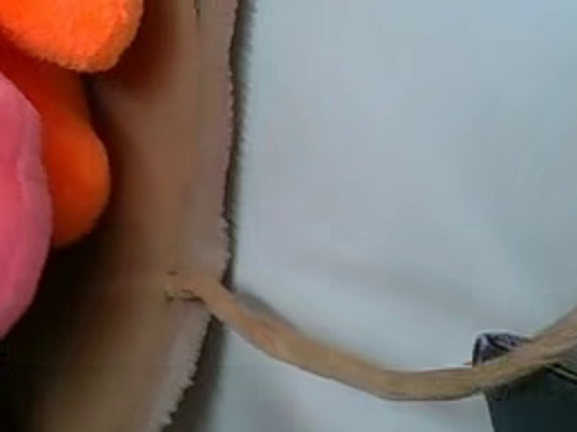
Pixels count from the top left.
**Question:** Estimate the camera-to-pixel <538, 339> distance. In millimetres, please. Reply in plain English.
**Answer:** From the lens, pixel <538, 339> is about 87 mm away.

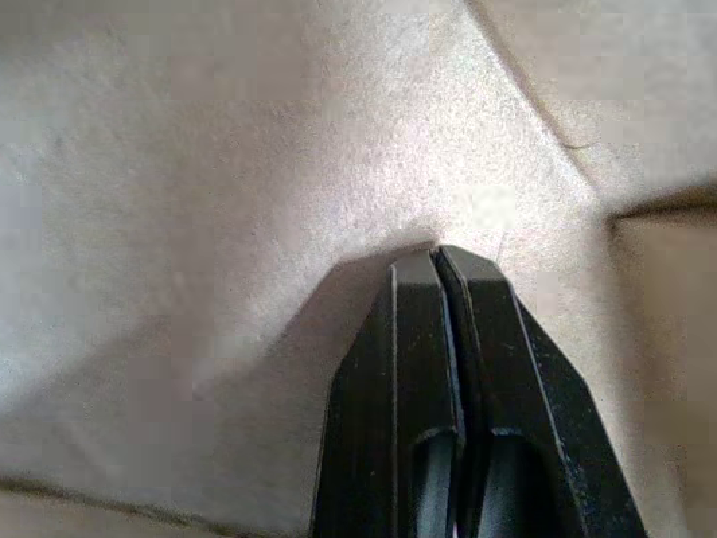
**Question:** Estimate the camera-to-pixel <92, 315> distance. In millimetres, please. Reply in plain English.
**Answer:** From the lens, pixel <92, 315> is about 81 mm away.

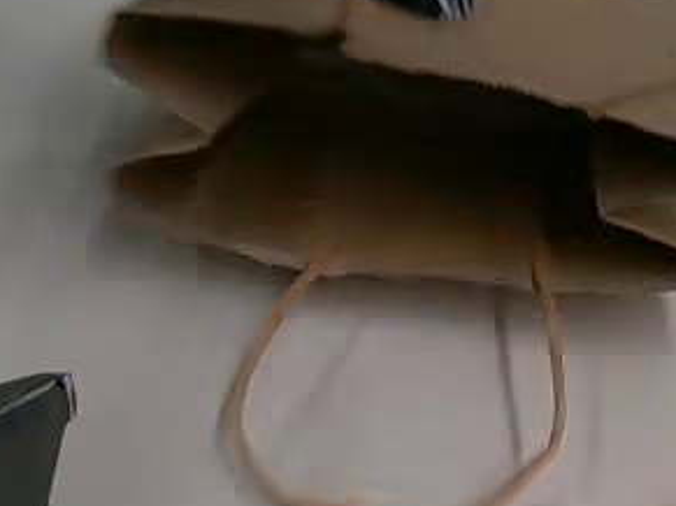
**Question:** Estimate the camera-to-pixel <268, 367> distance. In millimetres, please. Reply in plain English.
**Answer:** From the lens, pixel <268, 367> is about 267 mm away.

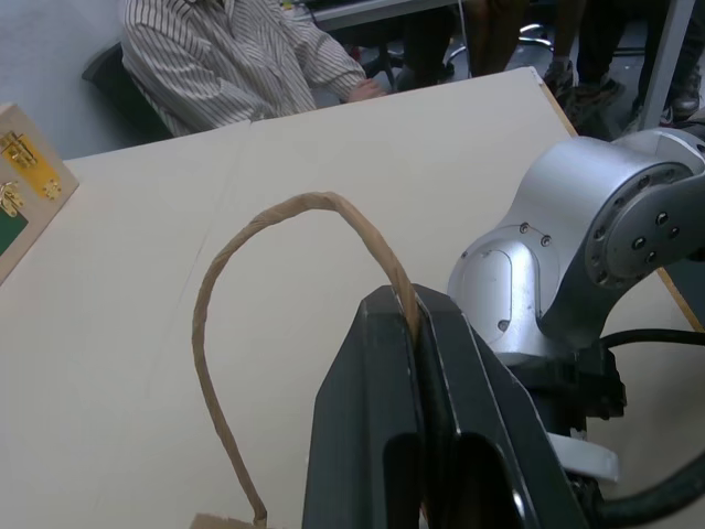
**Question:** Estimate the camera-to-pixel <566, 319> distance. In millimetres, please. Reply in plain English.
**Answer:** From the lens, pixel <566, 319> is about 187 mm away.

